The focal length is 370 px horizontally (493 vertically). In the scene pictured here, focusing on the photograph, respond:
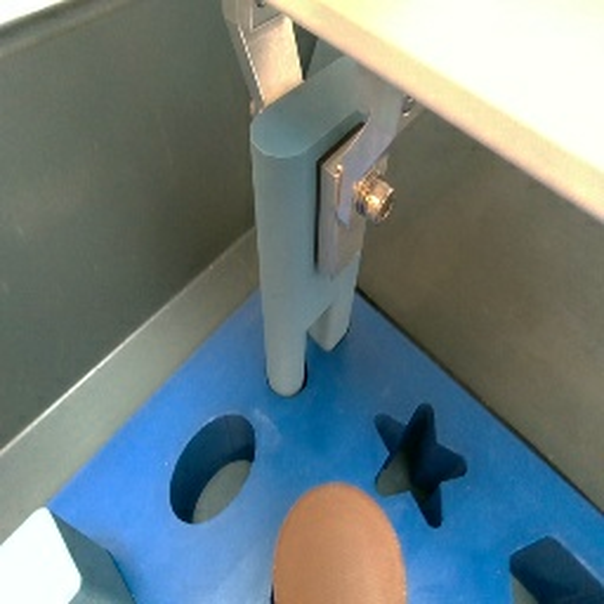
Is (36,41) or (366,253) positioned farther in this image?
(366,253)

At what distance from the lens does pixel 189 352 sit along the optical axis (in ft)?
0.86

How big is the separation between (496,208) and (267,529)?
0.648ft

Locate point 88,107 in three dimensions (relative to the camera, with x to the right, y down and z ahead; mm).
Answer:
(-118, -84, 209)

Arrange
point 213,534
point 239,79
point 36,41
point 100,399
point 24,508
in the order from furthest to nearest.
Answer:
point 239,79 → point 100,399 → point 24,508 → point 36,41 → point 213,534

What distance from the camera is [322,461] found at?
0.586ft

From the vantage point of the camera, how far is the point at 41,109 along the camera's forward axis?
0.637 feet

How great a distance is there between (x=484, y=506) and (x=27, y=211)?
10.37 inches

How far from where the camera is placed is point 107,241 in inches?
9.39

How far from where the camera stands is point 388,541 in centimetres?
11.6

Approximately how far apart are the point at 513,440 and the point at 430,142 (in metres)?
0.15

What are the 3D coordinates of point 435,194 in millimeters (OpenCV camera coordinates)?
(96, -55, 252)

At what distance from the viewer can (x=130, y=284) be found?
0.26 meters

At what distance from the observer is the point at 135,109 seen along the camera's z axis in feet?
0.74

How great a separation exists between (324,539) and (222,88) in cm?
23.4

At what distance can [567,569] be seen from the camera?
165mm

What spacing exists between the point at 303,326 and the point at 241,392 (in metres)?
0.05

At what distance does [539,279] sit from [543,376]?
4.4 centimetres

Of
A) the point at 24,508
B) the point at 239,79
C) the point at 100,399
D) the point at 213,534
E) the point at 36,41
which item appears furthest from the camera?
the point at 239,79

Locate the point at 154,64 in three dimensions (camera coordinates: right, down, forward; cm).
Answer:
(-8.7, -11.0, 22.7)

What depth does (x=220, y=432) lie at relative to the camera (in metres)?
0.20

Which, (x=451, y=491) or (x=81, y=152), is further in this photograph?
(x=81, y=152)

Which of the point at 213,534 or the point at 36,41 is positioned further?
the point at 36,41
